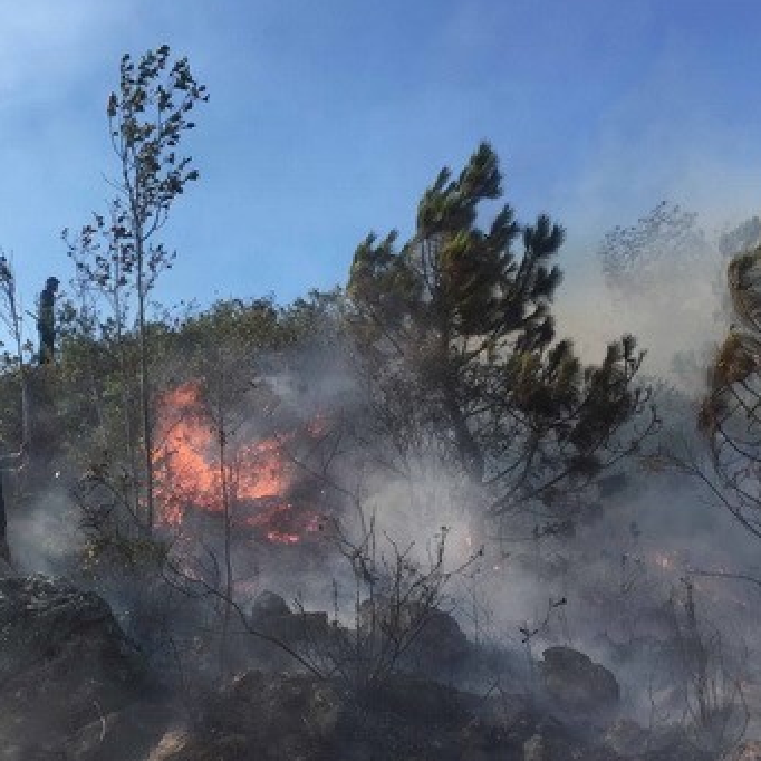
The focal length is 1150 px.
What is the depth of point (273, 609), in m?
8.391
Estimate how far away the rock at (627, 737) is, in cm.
717.6
